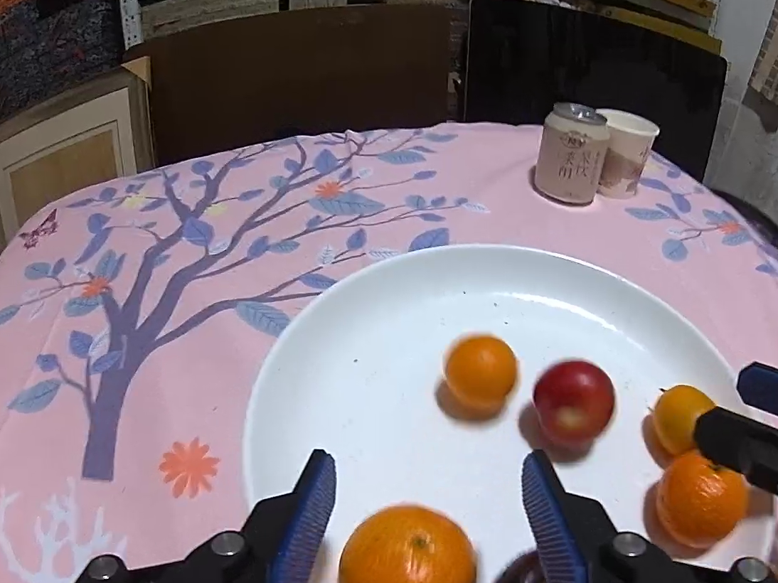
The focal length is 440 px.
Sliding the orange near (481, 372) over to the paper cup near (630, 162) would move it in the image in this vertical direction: up.
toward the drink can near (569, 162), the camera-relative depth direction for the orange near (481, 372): farther
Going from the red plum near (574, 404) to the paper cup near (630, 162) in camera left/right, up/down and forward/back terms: 145 mm to the right, 218 mm up and 204 mm forward.
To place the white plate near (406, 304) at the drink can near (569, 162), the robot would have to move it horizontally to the right in the image.
